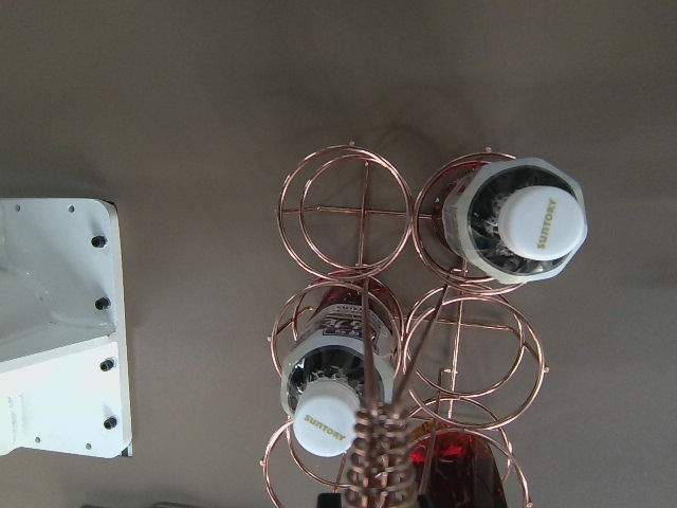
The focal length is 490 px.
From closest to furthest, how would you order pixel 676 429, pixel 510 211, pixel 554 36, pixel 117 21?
pixel 510 211 < pixel 554 36 < pixel 676 429 < pixel 117 21

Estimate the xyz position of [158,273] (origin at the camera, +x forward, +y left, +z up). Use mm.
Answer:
(457, 168, -15)

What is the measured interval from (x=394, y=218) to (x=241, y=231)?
0.14 m

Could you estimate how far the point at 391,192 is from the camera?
41.4cm

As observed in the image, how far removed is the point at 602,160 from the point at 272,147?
266mm

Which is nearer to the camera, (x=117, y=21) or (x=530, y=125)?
(x=530, y=125)

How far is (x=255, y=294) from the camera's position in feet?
1.46

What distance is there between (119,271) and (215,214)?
99 mm

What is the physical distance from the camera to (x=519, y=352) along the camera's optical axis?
0.41 meters

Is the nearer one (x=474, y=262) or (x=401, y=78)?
(x=474, y=262)

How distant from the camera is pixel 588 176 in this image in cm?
38.5

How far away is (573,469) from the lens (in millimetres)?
420

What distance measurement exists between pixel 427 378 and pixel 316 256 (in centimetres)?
14.4

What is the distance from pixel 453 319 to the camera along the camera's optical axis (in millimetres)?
421

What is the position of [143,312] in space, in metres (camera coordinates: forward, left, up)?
(0.465, 0.185, -0.053)

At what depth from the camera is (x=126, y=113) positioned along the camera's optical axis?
1.446ft

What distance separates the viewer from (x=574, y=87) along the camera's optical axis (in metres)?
0.38

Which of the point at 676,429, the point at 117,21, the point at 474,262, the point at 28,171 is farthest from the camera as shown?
the point at 28,171

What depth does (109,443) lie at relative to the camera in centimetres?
46.7

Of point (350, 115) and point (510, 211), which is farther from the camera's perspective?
point (350, 115)

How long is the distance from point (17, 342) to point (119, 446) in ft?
0.50

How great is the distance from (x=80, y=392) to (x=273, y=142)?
292 mm

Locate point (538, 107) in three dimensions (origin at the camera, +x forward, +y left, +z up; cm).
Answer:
(38.4, -15.6, 11.7)
